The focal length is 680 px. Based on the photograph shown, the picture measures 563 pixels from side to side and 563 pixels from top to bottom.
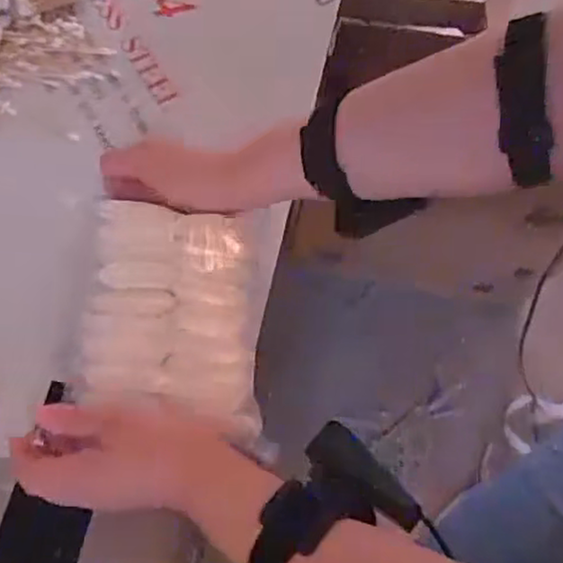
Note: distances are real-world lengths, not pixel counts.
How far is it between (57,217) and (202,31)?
25.6 centimetres

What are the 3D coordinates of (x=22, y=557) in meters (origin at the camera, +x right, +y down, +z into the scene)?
(-0.187, 0.198, 0.479)

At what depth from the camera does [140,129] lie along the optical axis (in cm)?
61.9

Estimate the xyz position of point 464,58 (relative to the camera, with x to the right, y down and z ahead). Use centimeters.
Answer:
(10.8, -13.3, 41.6)

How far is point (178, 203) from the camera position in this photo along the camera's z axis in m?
0.514

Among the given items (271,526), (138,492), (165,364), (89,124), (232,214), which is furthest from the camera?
(89,124)

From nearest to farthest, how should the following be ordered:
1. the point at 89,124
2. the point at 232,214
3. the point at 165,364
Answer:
1. the point at 165,364
2. the point at 232,214
3. the point at 89,124

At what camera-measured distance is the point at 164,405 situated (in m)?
0.437

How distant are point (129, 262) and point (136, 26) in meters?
0.303

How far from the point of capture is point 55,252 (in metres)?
0.554

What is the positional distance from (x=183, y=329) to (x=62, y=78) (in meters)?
0.313

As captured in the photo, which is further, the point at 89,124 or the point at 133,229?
the point at 89,124

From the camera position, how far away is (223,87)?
649mm

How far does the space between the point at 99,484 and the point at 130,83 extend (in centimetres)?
38.7

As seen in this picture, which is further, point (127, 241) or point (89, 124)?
point (89, 124)

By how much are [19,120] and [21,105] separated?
0.018m

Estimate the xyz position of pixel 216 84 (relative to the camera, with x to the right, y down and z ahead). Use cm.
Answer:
(-6.3, -18.7, 64.9)

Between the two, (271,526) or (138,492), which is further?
(138,492)

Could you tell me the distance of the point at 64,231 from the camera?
0.557m

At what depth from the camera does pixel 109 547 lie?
48.2 cm

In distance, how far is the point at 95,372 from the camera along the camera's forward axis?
1.472 feet

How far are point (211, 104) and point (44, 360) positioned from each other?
0.931 feet

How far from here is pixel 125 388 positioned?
443mm
